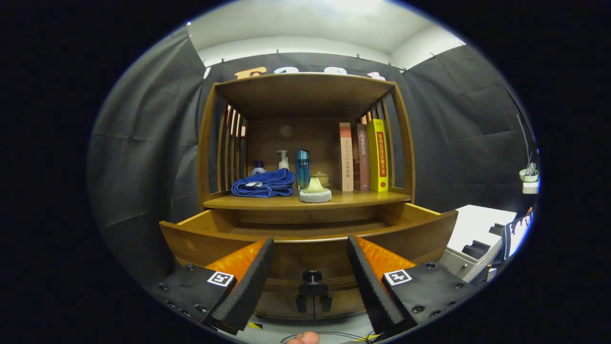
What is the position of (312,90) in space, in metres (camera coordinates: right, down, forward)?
(0.012, -0.365, 0.485)

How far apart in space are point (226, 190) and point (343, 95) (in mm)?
605

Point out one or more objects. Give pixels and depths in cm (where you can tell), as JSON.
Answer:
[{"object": "folded blue towel", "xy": [264, 184], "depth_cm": 49.7}, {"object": "small lidded pot", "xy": [321, 177]}, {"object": "blue bottle", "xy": [303, 168], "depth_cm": 70.8}, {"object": "white pump bottle", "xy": [283, 159], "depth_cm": 72.7}, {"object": "countertop", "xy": [363, 197]}]

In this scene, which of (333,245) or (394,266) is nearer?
(394,266)

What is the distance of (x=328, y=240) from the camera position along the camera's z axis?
0.637 feet

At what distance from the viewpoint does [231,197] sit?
47.5cm

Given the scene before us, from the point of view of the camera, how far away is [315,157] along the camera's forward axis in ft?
2.534

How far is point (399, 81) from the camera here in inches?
48.70

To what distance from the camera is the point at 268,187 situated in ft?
1.547

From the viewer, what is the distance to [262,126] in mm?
755

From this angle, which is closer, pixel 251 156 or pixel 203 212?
pixel 203 212

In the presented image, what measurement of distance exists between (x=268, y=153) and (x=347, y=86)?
0.514 metres

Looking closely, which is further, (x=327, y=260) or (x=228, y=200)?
(x=228, y=200)

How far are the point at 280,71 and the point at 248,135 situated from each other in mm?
1020

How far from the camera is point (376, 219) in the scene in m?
0.560

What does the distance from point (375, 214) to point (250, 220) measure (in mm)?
504

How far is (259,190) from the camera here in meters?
0.483

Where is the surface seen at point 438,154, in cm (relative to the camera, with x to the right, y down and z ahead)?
(124.9, -26.8, 111.3)
